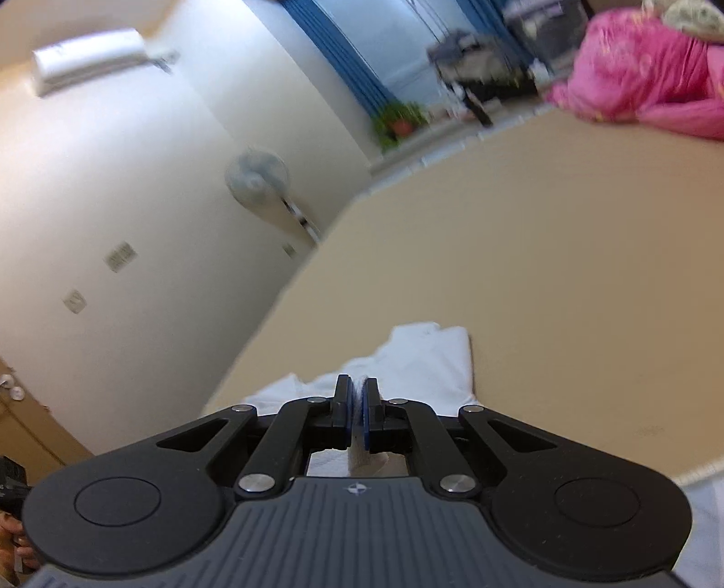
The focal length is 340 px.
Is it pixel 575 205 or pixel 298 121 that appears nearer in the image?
pixel 575 205

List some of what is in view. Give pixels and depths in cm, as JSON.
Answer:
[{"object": "standing fan", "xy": [262, 181], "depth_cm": 200.0}, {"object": "shirt", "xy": [426, 358], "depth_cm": 44.9}]

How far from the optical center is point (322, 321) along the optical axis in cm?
77.6

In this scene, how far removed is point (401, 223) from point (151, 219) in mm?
1438

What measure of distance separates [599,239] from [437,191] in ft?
2.175

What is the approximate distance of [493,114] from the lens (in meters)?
1.657

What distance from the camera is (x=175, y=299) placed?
160.9 centimetres

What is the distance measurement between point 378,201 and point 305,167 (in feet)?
3.502

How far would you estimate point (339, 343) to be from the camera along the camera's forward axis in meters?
0.646

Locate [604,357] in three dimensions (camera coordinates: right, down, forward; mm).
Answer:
(258, 66, 287)

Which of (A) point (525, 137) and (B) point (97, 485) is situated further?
(A) point (525, 137)

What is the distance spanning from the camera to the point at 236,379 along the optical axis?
31.83 inches

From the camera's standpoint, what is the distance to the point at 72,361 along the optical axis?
109.3 centimetres

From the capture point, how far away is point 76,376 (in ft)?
3.579

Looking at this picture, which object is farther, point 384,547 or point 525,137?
point 525,137

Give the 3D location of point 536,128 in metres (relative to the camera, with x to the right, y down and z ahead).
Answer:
(0.627, -0.598, 0.995)

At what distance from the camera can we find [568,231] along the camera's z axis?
48.0cm

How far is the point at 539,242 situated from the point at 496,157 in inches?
23.86
